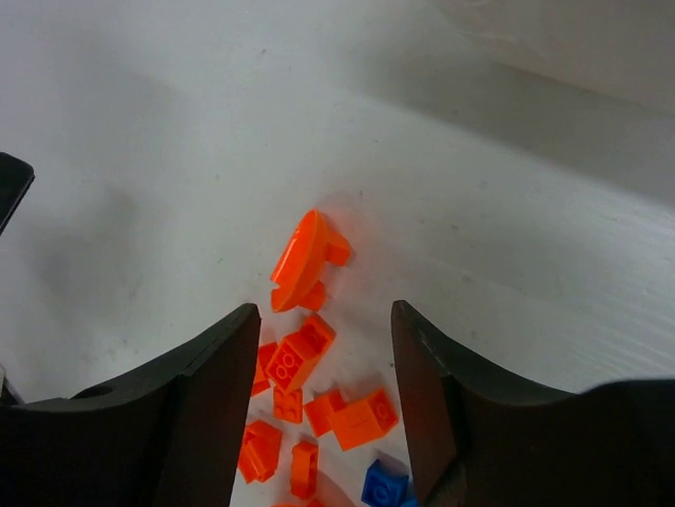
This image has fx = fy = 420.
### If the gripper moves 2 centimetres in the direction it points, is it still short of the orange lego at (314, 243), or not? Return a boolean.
True

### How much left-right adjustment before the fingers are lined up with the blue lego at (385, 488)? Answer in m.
0.024 metres to the right to line up with the blue lego at (385, 488).

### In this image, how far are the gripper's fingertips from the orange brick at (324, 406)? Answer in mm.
The orange brick at (324, 406) is 62 millimetres away.

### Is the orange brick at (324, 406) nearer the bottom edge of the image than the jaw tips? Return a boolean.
True.

